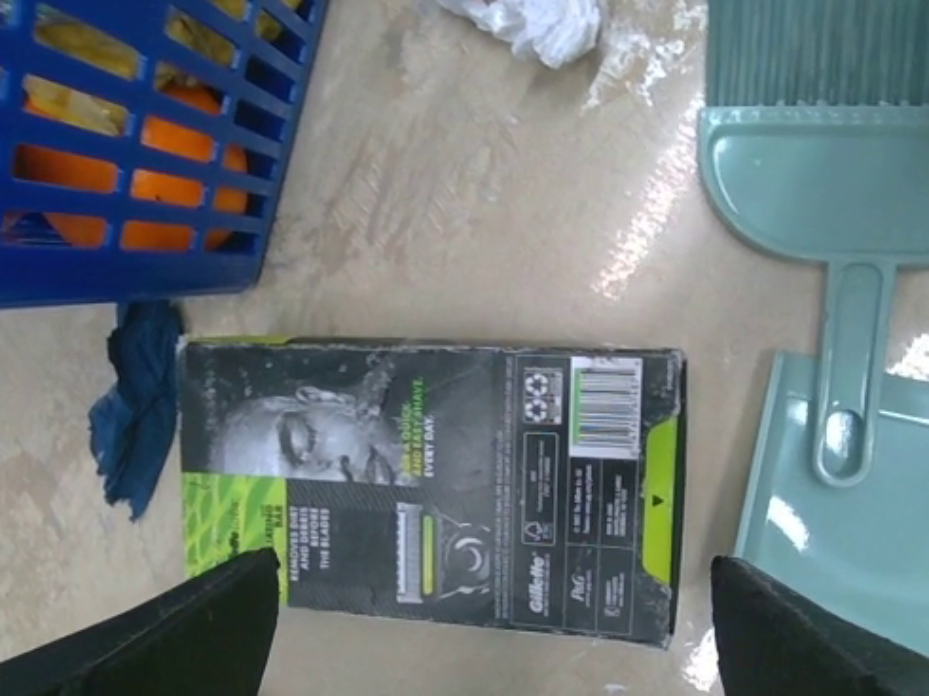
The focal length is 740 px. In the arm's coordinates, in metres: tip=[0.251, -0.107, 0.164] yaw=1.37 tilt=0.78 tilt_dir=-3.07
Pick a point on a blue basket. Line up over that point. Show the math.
Blue basket: at (16, 264)
Spot straight below the gripper: (578, 492)
Gap right in the picture ≈ -0.132 m
Gap up in the picture ≈ 0.066 m
Picture right, in the arm's axes = (cos(yaw), sin(yaw)) = (cos(1.37), sin(1.37)) = (0.199, 0.980)
Picture up, in the arm's axes = (-sin(yaw), cos(yaw)) = (-0.980, 0.199)
Move = gap right × picture right + gap up × picture up = -0.132 × (0.199, 0.980) + 0.066 × (-0.980, 0.199) = (-0.091, -0.116) m
Goal = tip + move = (0.251, -0.107) + (-0.091, -0.116) = (0.160, -0.223) m
Distance to move = √((-0.091)² + (-0.116)²) = 0.147 m
Lined up before moving (within 0.02 m)? 0.147 ≥ 0.02, so no
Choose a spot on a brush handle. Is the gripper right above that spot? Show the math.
Brush handle: at (846, 401)
Spot straight below the gripper: (578, 492)
Gap right in the picture ≈ 0.090 m
Gap up in the picture ≈ 0.029 m
Picture right, in the arm's axes = (cos(yaw), sin(yaw)) = (cos(1.37), sin(1.37)) = (0.199, 0.980)
Picture up, in the arm's axes = (-sin(yaw), cos(yaw)) = (-0.980, 0.199)
Move = gap right × picture right + gap up × picture up = 0.090 × (0.199, 0.980) + 0.029 × (-0.980, 0.199) = (-0.011, 0.094) m
Goal = tip + move = (0.251, -0.107) + (-0.011, 0.094) = (0.240, -0.013) m
Distance to move = √((-0.011)² + 0.094²) = 0.095 m
Lined up (within 0.02 m)? 0.095 ≥ 0.02, so no
